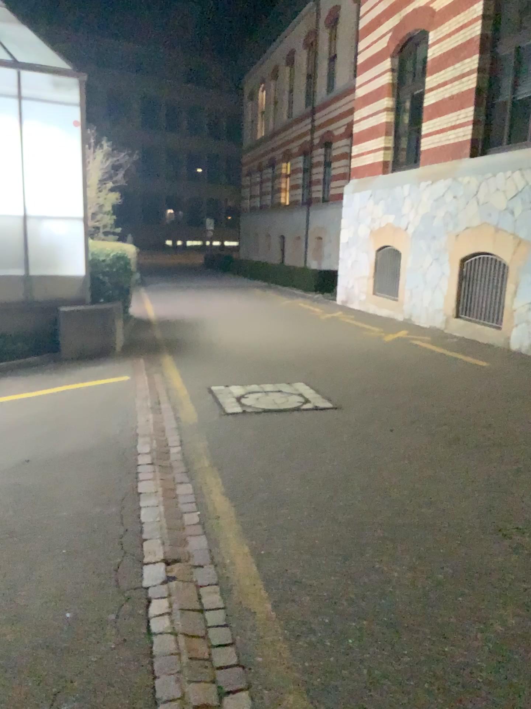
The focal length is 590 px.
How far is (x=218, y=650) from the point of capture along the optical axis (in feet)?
7.26

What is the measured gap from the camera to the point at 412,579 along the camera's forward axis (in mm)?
2693

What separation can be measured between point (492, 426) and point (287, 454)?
181 centimetres

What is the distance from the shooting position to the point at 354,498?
140 inches

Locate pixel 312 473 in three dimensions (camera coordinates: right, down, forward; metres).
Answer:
(0.32, 0.84, 3.92)

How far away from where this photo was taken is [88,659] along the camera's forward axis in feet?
7.05

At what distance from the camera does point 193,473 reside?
12.8 ft

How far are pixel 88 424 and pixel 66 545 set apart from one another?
6.30 ft

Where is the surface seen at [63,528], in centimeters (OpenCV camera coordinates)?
(-106, 96, 310)

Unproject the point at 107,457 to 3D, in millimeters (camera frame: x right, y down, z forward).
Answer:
(-1081, 760, 4078)

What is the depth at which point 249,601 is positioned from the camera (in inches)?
99.4

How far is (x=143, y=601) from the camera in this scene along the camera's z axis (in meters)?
2.49

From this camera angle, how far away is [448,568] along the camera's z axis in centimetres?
279

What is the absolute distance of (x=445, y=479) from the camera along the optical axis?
383 cm

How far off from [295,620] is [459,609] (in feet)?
2.27

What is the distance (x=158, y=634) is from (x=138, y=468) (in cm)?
168

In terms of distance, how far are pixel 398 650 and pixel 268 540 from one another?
97cm
